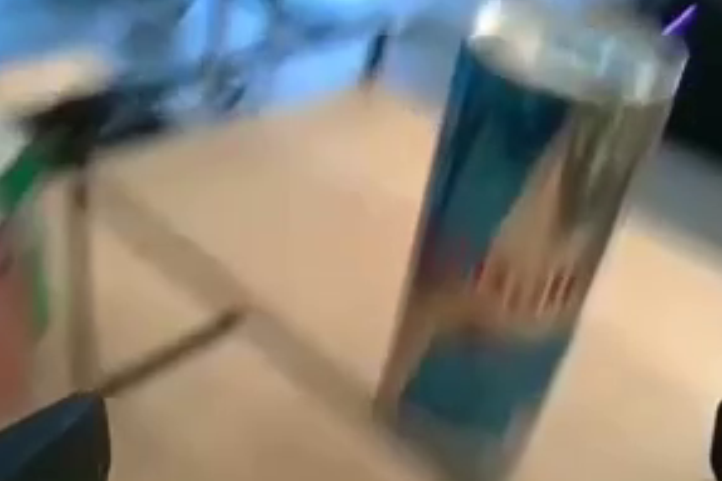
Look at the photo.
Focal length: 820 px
> Is the blue-and-silver canned beverage @ [567, 76] more than 2.5 cm in width? Write 1 for yes and 0 for no.
1
> real length of the blue-and-silver canned beverage @ [567, 76], in cm?
13.7 cm
> Find the distance between the blue-and-silver canned beverage @ [567, 76] and the camera. (in cm)
18.8 cm
